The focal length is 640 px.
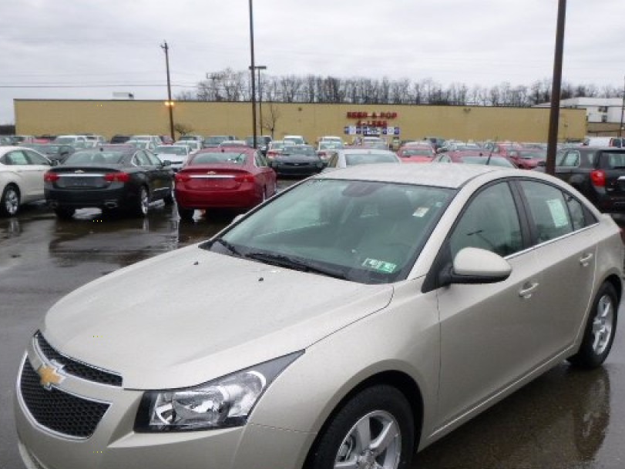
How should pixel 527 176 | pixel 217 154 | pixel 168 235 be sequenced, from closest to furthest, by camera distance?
1. pixel 527 176
2. pixel 168 235
3. pixel 217 154

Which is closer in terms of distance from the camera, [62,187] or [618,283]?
[618,283]

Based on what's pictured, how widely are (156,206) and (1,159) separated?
4.02 m

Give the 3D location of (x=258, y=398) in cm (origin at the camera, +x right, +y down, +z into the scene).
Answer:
(-20, 61, 237)

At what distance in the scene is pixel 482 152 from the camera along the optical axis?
883 inches

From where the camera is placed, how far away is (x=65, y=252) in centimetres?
965

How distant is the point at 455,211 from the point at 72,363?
81.6 inches

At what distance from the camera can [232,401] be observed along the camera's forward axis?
2371 millimetres

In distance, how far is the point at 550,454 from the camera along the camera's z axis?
353 centimetres

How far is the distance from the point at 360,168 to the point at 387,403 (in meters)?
2.13

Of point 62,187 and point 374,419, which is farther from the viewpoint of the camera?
point 62,187

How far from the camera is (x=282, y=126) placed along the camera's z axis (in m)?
74.2

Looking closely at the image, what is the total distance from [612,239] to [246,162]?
9572mm

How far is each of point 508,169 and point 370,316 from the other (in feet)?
6.83

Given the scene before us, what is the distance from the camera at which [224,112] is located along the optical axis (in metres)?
71.6

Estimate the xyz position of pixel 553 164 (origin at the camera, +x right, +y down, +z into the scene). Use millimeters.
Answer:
(5064, -1472, 13227)

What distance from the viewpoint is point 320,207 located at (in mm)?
4036

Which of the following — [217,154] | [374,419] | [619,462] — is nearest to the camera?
[374,419]

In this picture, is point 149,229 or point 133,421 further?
point 149,229

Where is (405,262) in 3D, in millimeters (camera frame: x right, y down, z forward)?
(469, 143, 3181)

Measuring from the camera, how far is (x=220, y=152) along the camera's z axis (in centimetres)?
1437

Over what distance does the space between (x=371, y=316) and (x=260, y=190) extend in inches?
423

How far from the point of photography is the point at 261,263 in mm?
3544
